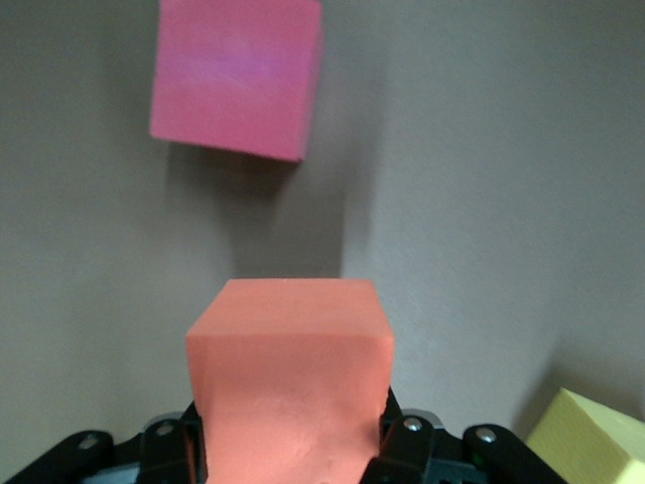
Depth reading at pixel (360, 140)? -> approximately 21.2 cm
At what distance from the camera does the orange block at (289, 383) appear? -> approximately 11.0 cm
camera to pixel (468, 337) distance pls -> approximately 23.9 cm
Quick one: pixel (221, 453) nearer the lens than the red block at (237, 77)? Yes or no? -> yes
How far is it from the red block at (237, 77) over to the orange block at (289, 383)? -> approximately 11.4 cm
